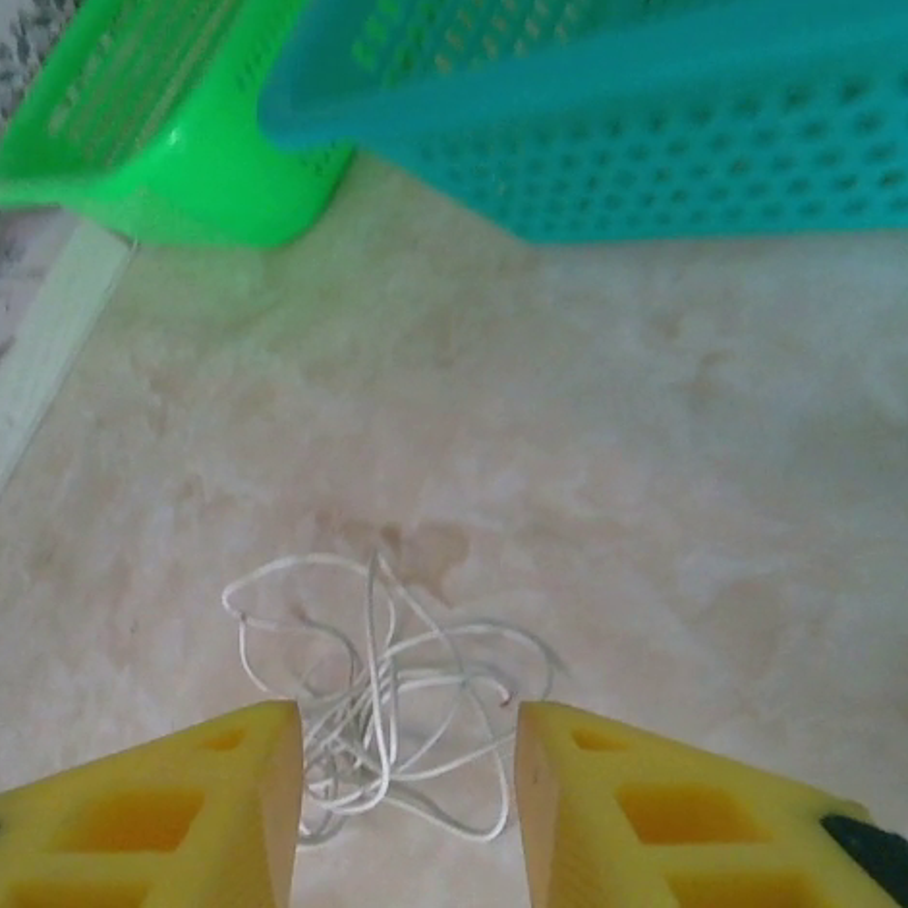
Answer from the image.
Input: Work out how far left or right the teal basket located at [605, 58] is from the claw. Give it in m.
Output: 0.039 metres to the right
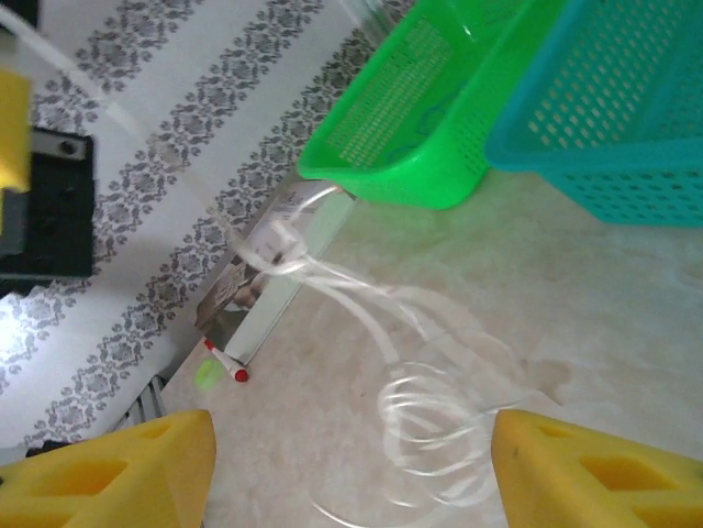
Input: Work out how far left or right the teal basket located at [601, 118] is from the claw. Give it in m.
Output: 0.189 metres to the right
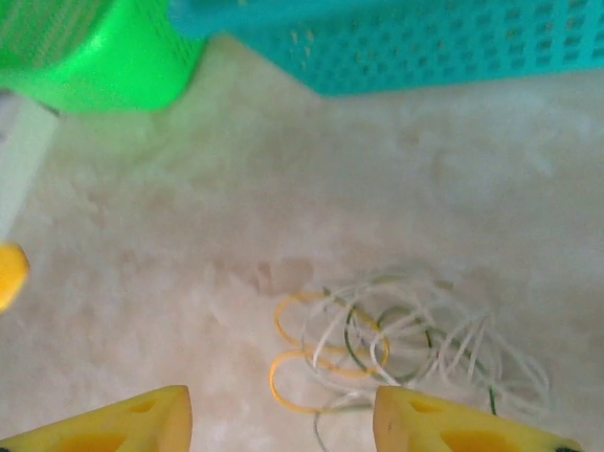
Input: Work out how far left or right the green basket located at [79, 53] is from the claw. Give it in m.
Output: 0.133 metres to the left
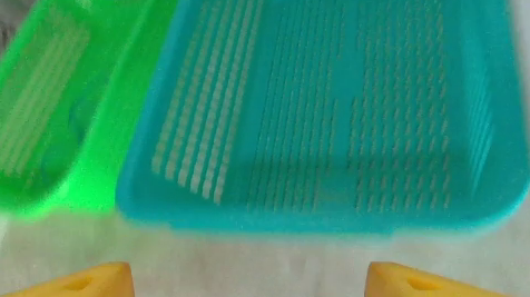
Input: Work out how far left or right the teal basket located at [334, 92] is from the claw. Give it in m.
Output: 0.080 metres to the right
